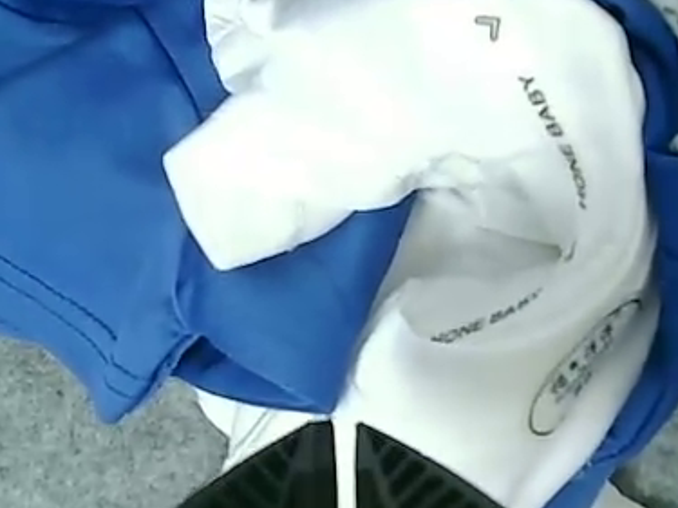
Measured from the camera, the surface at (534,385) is 147mm away.
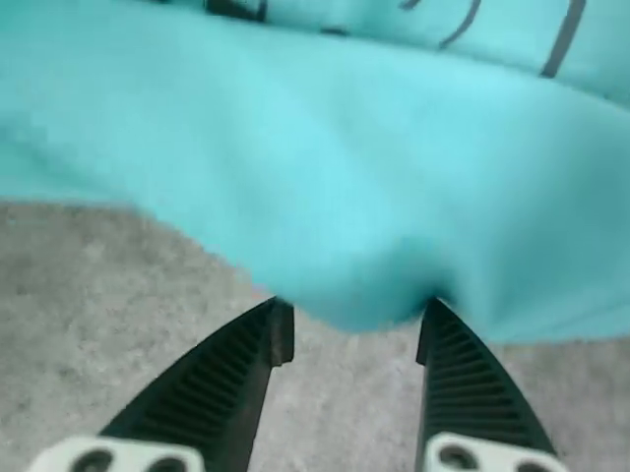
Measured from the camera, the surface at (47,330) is 160mm away.
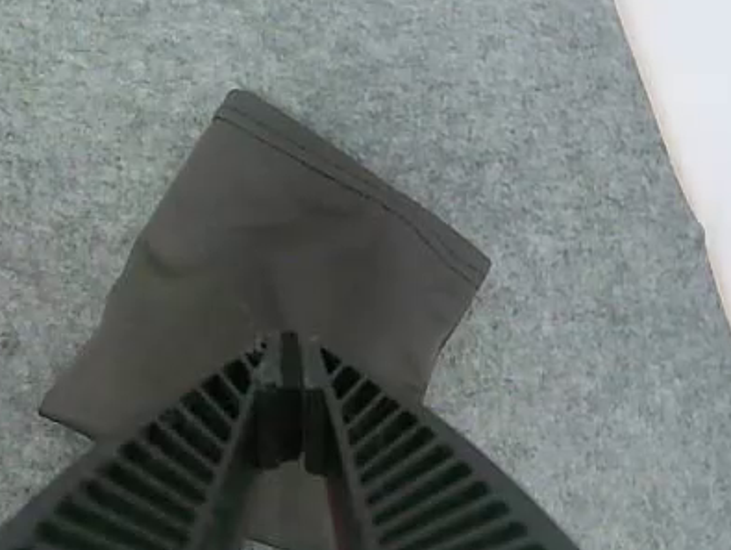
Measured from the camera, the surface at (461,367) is 421mm away.
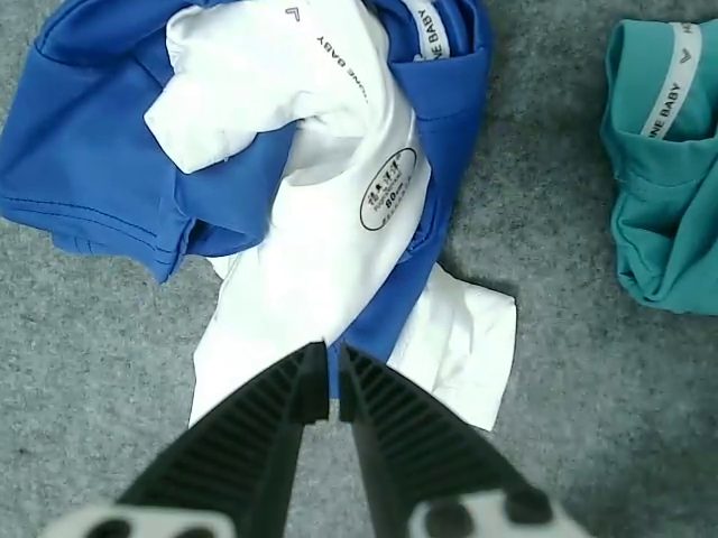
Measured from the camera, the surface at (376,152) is 168mm away.
